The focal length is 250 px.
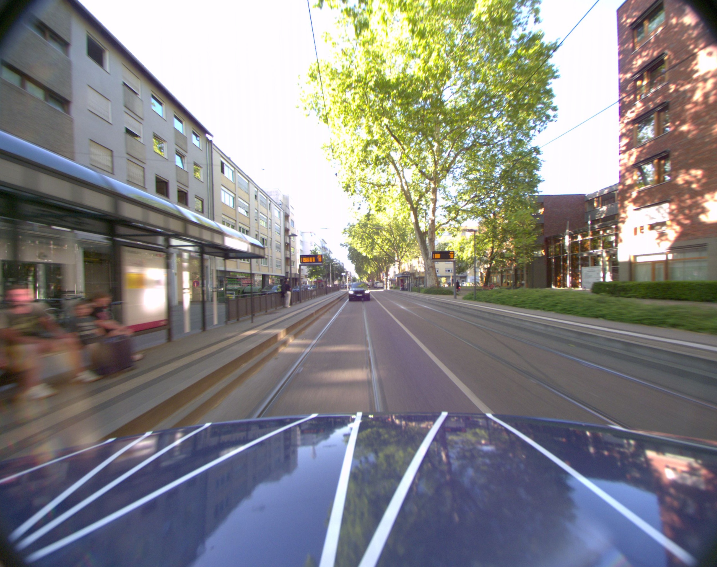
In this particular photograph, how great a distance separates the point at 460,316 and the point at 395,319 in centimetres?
325

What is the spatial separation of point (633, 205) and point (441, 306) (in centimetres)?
1566

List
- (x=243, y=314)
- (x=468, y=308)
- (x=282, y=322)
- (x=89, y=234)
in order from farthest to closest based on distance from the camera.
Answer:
(x=468, y=308) > (x=243, y=314) > (x=282, y=322) > (x=89, y=234)

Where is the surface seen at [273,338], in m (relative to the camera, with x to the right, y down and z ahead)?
(-2.20, 1.33, 6.44)

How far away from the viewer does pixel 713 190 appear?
13.4m

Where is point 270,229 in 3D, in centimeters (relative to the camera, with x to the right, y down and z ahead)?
(-1357, -865, 3842)

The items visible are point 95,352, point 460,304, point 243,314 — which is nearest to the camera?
point 95,352

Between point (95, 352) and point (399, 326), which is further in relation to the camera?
point (399, 326)

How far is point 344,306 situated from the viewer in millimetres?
18633

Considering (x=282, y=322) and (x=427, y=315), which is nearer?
(x=282, y=322)

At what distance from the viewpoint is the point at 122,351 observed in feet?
12.0

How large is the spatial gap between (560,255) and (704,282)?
26.0 metres

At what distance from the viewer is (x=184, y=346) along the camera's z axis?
19.7 ft

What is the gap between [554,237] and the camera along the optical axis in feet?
115

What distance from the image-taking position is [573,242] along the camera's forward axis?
3650cm

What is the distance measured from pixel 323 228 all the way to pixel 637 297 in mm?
27016

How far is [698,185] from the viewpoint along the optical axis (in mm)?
14059

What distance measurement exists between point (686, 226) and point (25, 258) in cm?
3296

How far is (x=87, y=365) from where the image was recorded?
347 cm

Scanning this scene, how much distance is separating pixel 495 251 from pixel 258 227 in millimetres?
34925

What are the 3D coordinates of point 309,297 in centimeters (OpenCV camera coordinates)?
(-444, 97, 2222)

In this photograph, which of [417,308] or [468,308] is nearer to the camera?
[468,308]

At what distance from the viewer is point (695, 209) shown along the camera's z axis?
14213 mm
